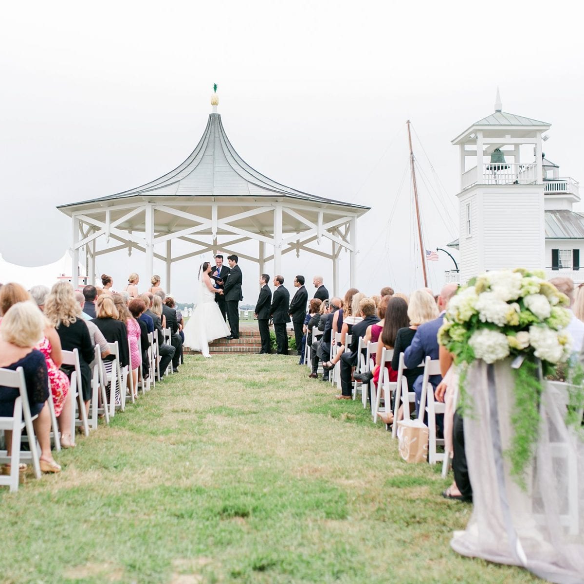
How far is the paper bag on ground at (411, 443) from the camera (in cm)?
617.2
